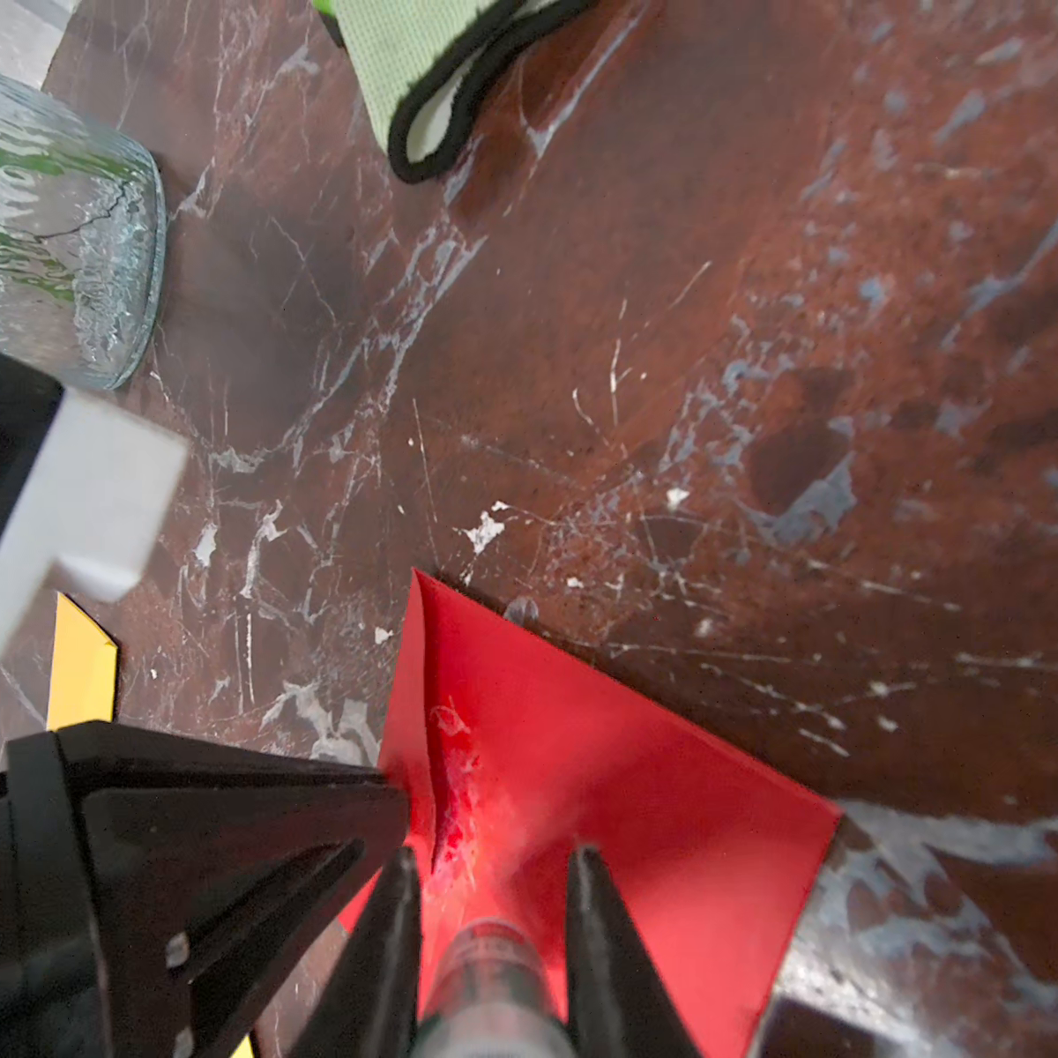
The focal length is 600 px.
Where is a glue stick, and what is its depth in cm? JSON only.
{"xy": [494, 1016], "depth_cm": 6.7}
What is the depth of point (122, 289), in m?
0.29
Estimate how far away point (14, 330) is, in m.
0.27
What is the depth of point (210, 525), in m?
0.26
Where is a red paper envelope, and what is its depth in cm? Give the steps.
Pixel: (535, 762)
Endpoints: (387, 775), (791, 933)
Apparent size = √((791 − 387)² + (933 − 775)²) = 434 px
Physical size ≈ 10.4 cm
Depth = focal length × physical size / apparent size = 600 × 10.4 / 434 = 14.4 cm
